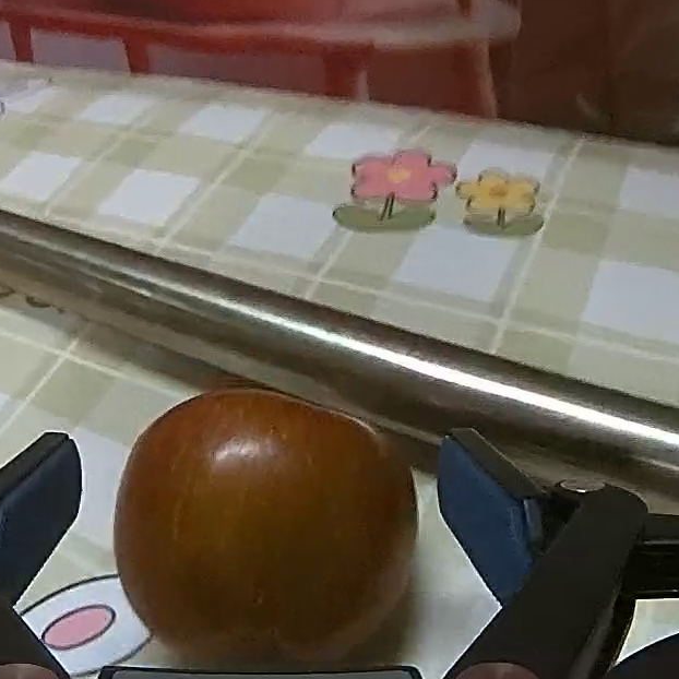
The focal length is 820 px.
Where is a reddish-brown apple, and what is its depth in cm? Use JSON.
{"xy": [267, 529], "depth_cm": 15.0}
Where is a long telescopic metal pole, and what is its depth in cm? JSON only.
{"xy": [407, 355], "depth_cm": 20.9}
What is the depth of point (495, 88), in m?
0.518
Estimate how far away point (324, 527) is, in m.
0.151
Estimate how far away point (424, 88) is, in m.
0.538
